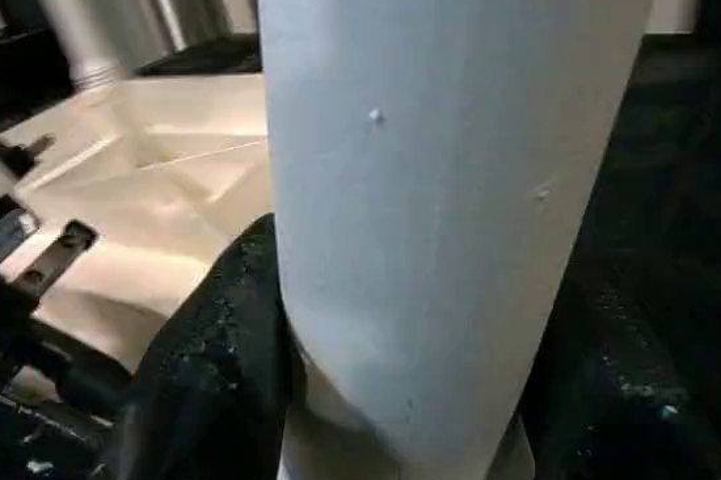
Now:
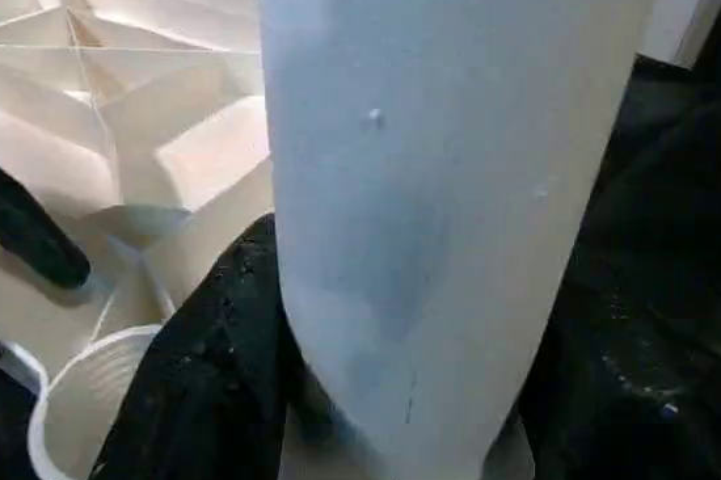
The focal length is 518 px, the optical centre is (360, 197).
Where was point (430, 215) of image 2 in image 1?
moved
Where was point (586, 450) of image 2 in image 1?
on the gripper
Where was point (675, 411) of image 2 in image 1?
on the gripper
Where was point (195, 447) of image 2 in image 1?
on the gripper
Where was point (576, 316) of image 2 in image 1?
on the gripper
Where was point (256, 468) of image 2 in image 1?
on the gripper
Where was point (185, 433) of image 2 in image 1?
on the gripper
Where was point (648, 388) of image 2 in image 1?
on the gripper
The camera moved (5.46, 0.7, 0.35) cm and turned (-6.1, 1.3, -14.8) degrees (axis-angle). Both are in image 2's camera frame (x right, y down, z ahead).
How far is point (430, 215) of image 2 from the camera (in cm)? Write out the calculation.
In image 1: it moved, so can't triangulate
Depth by eye ≈ 5.3 cm
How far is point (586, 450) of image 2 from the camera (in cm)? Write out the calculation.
In image 1: it moves with the camera, so can't triangulate
Depth by eye ≈ 6.5 cm
